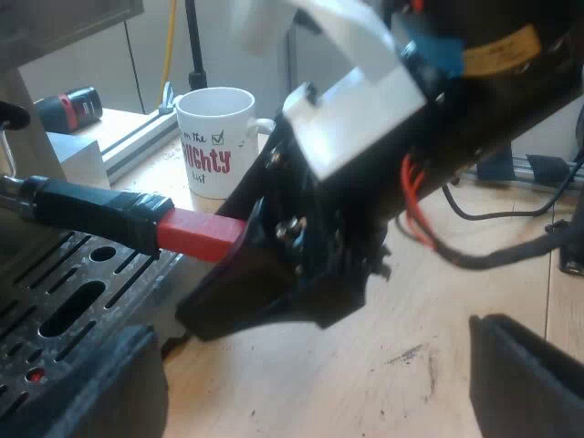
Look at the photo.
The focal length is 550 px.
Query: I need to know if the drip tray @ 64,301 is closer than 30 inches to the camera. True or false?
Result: true
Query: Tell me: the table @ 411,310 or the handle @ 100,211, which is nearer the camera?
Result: the handle
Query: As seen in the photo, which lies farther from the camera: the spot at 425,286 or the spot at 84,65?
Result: the spot at 84,65
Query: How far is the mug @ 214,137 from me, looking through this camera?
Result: 21.5 inches
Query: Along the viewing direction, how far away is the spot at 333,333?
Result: 16.8 inches
